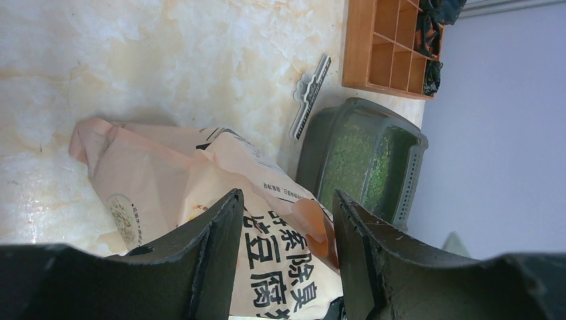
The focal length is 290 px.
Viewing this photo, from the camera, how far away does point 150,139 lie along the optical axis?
0.744ft

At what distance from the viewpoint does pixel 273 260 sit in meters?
0.212

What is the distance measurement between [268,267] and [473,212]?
2.661 ft

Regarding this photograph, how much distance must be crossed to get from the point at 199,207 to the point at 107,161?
0.317 feet

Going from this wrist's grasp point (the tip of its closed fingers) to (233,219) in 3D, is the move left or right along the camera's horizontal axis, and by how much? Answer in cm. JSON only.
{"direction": "left", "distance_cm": 2.2}

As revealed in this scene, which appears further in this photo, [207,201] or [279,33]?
[279,33]

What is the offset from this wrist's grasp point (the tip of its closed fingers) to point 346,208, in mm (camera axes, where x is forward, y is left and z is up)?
(-32, -24, 0)

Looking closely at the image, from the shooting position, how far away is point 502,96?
2.464 feet

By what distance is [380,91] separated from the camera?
558 mm

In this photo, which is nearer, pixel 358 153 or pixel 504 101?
pixel 358 153

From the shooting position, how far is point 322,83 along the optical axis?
18.37 inches

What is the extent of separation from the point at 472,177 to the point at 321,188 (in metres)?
0.618

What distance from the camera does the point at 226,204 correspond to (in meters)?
0.119

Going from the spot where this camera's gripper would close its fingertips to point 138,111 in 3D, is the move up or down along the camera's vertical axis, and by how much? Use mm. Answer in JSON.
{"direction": "up", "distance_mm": 67}

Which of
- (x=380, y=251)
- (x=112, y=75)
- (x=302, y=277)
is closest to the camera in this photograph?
(x=380, y=251)

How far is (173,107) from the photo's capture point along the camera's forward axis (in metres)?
0.307

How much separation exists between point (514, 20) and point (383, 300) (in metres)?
0.943

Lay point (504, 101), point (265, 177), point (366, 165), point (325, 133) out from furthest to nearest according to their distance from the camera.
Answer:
point (504, 101), point (325, 133), point (366, 165), point (265, 177)

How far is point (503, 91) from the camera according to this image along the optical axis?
74.9 cm

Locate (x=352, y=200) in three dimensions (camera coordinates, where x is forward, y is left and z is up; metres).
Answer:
(0.128, -0.028, -0.018)

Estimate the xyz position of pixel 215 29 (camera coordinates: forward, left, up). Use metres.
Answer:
(0.327, 0.082, 0.149)

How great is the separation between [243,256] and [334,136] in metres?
0.249

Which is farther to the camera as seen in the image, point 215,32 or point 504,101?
point 504,101

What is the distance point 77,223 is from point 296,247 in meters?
0.204

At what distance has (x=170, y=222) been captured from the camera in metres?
0.208

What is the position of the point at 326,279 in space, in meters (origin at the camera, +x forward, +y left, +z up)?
(0.234, -0.031, -0.097)

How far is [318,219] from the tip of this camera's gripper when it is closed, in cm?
2.0
